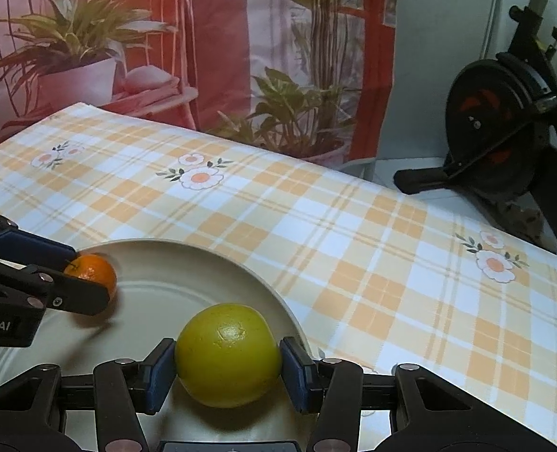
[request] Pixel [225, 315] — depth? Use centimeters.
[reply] About 12.9cm.
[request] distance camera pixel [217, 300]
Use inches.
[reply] About 7.6in.
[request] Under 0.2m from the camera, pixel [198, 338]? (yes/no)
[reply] Yes.
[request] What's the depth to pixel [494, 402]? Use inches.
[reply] About 6.2in.
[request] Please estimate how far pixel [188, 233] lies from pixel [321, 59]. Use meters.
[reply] About 0.615m.
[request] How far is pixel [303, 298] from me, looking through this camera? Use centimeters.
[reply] About 21.5cm.
